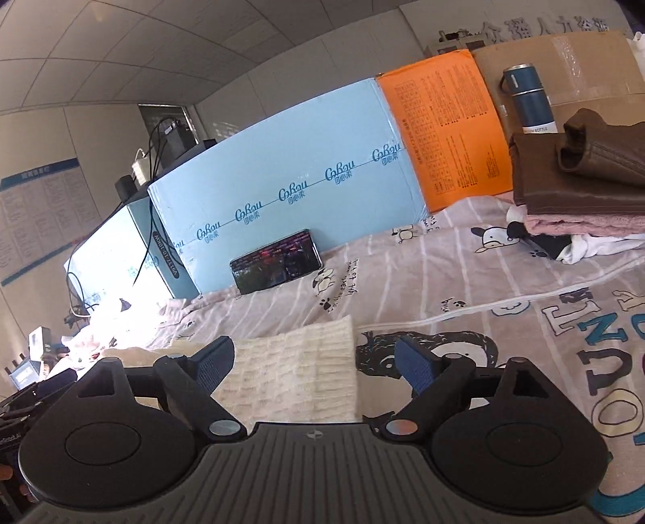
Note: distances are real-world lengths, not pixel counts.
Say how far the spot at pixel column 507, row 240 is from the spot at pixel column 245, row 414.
33.6 centimeters
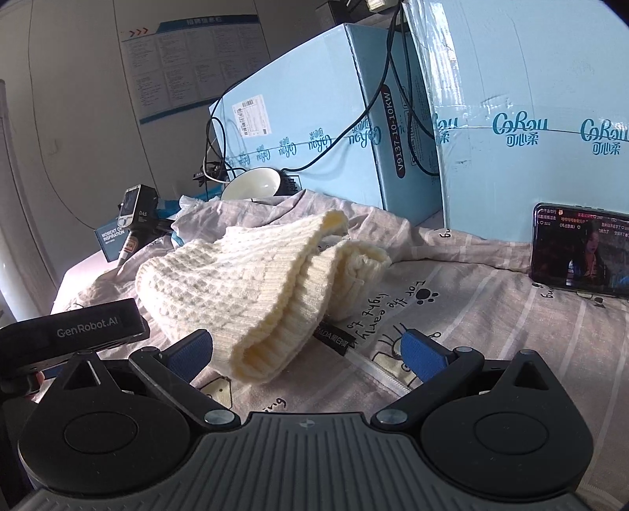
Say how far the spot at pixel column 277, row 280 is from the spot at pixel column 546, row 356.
19.9 centimeters
